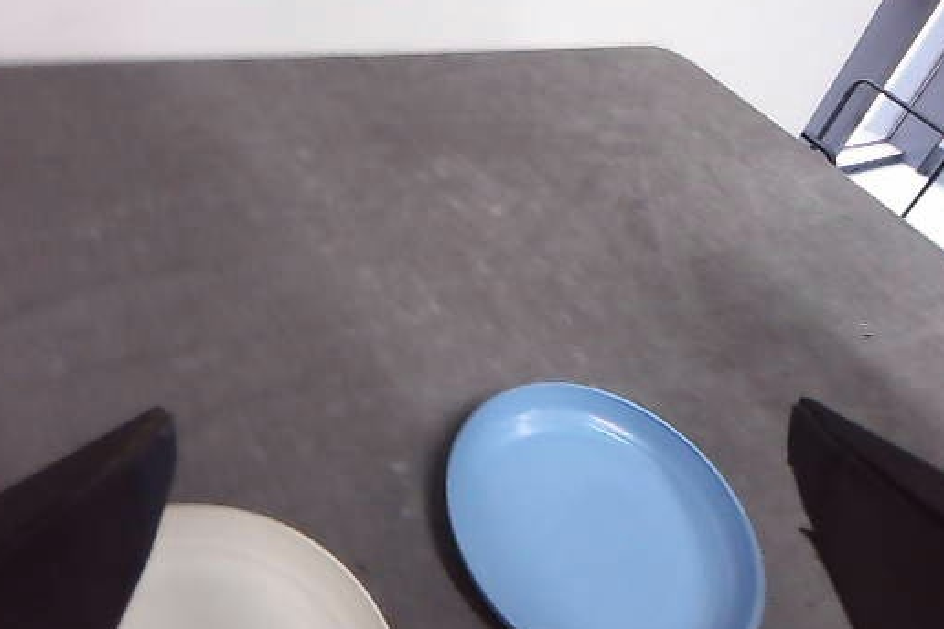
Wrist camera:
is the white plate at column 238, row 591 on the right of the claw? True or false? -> false
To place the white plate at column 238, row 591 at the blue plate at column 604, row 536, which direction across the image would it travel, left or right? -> right
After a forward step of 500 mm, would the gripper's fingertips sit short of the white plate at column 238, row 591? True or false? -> false
